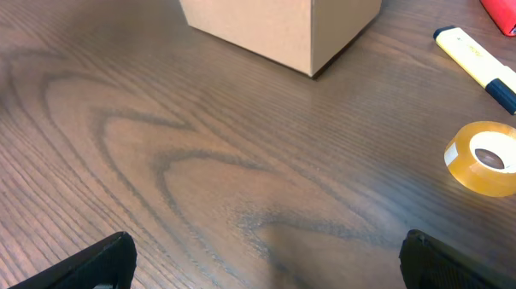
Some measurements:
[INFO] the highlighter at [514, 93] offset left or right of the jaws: 208 mm to the right
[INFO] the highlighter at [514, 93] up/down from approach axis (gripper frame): 21 mm up
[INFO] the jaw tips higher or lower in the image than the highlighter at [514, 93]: lower
